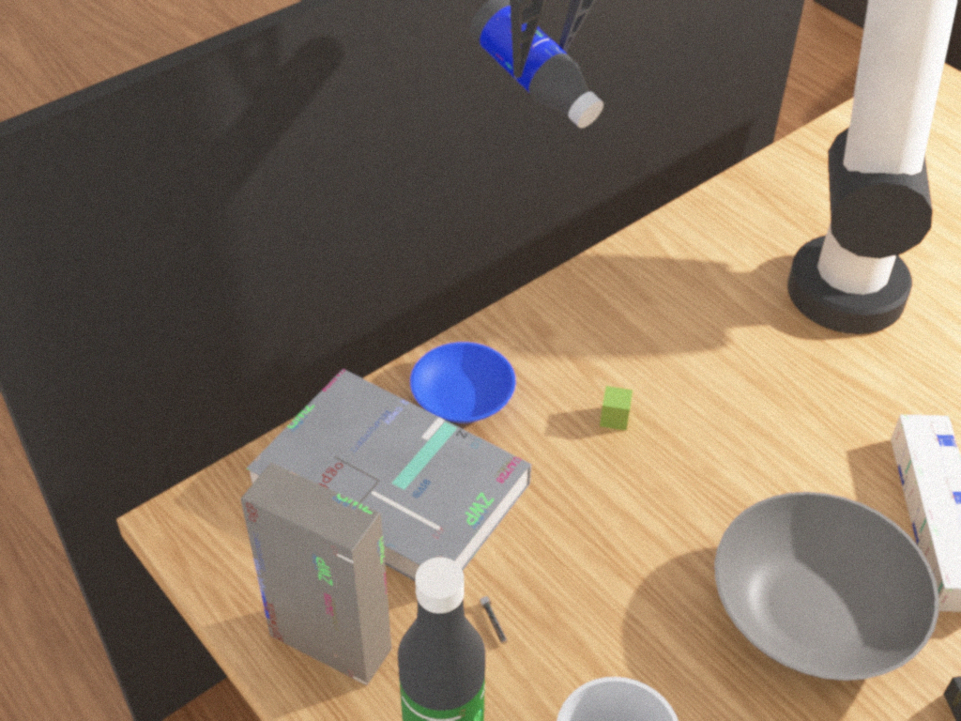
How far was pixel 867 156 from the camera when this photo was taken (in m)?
1.140

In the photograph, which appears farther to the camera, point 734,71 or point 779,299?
point 734,71

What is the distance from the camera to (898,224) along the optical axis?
116.5 cm

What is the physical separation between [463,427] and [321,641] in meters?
0.270

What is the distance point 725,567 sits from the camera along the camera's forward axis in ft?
3.404

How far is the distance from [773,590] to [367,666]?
13.47 inches

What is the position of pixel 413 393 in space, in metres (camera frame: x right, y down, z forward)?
(-0.062, 0.031, 1.175)

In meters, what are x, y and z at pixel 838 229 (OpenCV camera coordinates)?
(0.332, -0.121, 1.180)

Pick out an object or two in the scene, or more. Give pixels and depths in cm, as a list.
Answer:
- bolt (493, 619): 103.1 cm

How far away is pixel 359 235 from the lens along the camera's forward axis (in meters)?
1.415

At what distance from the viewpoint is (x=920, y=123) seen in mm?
1109

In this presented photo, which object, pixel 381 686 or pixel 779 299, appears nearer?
pixel 381 686

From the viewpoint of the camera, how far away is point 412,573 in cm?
106.0

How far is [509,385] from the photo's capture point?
3.910 ft

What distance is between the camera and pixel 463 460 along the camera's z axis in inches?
43.86

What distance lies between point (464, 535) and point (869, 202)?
475 mm

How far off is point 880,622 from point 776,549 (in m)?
0.101

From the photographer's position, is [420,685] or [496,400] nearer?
[420,685]
